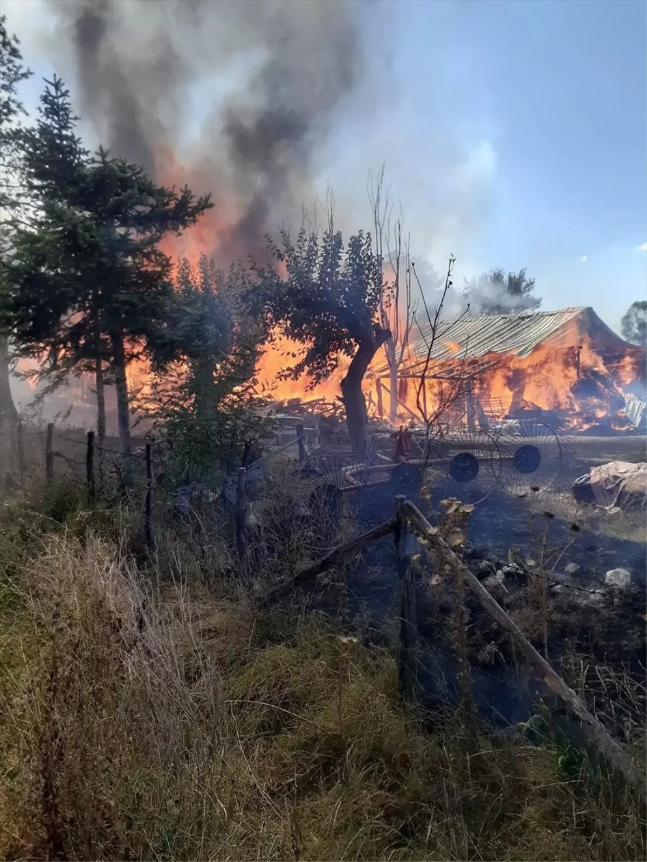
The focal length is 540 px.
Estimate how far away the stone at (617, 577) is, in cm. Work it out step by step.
Opposite edges: (604, 579), (631, 578)
Actual size ≈ 29.8 cm
Apparent size = √((631 − 604)² + (579 − 578)²) = 27 px
Distance = focal length × actual size / apparent size = 540 × 29.8 / 27 = 596.0 cm
